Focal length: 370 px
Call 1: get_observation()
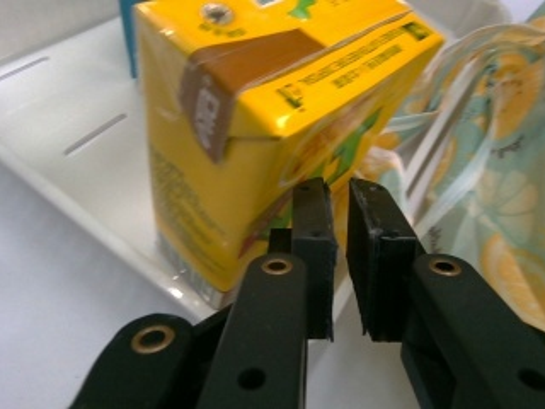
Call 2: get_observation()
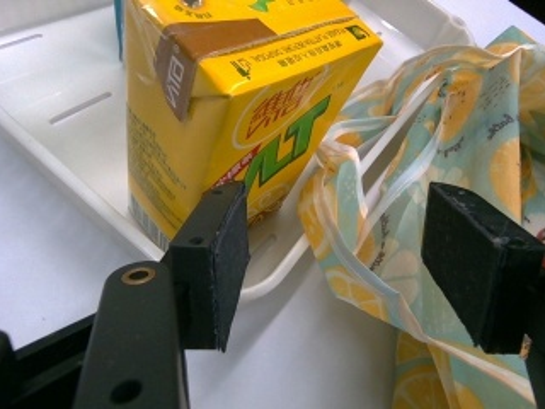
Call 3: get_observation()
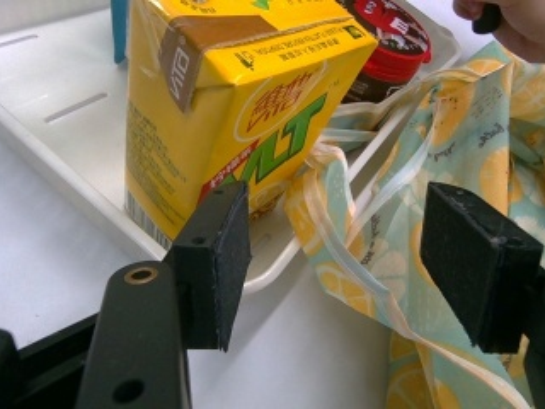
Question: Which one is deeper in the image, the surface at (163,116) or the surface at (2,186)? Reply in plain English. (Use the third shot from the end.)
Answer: When the surface at (2,186) and the surface at (163,116) are compared by camera distance, the farther is the surface at (2,186).

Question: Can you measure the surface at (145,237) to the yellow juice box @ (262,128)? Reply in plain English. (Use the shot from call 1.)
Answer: The distance separating the surface at (145,237) and the yellow juice box @ (262,128) is roughly 114 millimetres.

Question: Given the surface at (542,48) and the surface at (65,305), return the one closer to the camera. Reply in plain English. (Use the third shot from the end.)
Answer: Looking at the surface at (542,48) and the surface at (65,305), the camera sits closer to the surface at (65,305).

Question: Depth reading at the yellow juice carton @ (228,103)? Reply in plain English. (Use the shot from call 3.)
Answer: The yellow juice carton @ (228,103) appears at a camera distance of 92 millimetres.

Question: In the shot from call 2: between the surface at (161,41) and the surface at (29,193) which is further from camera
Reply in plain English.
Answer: Comparing the surface at (161,41) with the surface at (29,193), the object at greater depth is the surface at (29,193).

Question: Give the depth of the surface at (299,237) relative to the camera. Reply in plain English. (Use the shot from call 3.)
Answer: From the look of it, the surface at (299,237) is 150 millimetres from the camera.

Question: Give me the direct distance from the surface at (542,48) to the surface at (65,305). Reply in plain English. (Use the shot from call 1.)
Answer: From the surface at (542,48) to the surface at (65,305) it is 273 millimetres.

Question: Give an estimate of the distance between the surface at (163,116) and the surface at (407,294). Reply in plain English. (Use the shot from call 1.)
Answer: Measured in 3D, the distance from the surface at (163,116) to the surface at (407,294) is 68 millimetres.

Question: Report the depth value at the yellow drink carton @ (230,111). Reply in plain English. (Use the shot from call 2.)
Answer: In camera coordinates, the yellow drink carton @ (230,111) has a depth of 88 millimetres.

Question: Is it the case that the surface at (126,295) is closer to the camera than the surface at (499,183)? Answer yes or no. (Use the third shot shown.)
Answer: yes

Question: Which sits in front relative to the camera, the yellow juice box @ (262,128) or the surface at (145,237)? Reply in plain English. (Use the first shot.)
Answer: Comparing the yellow juice box @ (262,128) with the surface at (145,237), the nearer to the camera is the yellow juice box @ (262,128).

